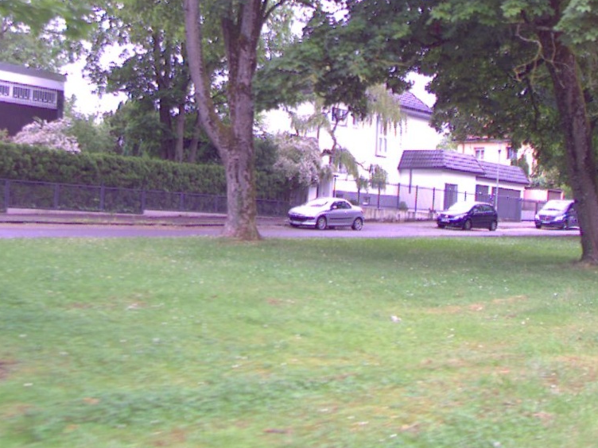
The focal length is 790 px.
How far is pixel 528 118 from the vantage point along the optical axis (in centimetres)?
2039

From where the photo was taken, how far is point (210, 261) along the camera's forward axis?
42.4 ft

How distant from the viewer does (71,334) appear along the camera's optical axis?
6.15 meters

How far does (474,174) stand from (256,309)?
51547 mm

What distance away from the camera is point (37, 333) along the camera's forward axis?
20.5ft

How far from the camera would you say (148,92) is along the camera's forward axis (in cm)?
3500

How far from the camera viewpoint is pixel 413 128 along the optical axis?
5762 cm

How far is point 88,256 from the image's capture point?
12211mm

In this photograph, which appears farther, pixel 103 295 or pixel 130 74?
pixel 130 74

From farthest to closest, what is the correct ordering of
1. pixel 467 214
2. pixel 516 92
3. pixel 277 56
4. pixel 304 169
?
1. pixel 467 214
2. pixel 304 169
3. pixel 516 92
4. pixel 277 56

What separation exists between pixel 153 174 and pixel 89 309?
25.7 m

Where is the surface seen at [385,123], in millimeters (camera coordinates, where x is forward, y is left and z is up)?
(48872, -5172, 5922)

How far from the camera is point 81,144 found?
3222 cm

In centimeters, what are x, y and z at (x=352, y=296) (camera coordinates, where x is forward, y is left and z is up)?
(965, -63, -85)

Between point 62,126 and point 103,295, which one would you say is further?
point 62,126

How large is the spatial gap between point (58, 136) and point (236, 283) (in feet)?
71.7

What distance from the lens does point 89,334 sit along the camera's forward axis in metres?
6.27

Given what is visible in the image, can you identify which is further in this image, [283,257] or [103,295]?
[283,257]

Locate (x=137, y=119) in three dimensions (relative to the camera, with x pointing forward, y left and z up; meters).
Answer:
(37.58, 7.83, 4.85)

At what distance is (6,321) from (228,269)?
553 centimetres

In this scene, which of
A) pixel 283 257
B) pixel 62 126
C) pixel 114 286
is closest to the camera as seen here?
pixel 114 286

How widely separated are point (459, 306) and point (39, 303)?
16.7ft

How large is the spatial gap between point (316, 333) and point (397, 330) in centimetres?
91
